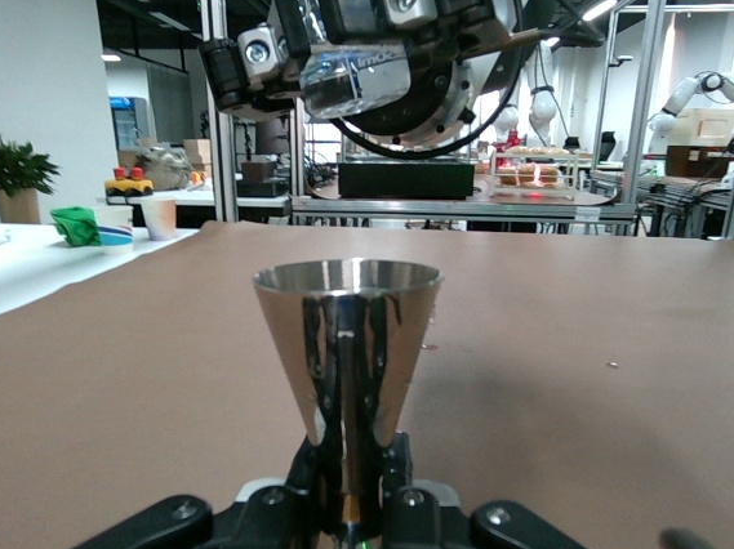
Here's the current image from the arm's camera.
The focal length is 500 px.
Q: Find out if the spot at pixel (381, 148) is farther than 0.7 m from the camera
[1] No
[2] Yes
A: 1
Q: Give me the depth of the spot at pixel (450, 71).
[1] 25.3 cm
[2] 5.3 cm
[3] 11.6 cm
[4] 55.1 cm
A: 1
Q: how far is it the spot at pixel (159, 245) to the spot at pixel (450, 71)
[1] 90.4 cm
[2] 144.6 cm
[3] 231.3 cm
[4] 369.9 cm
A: 1
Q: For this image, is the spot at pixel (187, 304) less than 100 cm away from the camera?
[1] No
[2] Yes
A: 2
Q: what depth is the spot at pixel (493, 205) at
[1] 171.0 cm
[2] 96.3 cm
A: 1
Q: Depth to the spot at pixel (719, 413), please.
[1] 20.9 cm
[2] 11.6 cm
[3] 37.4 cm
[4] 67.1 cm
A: 3
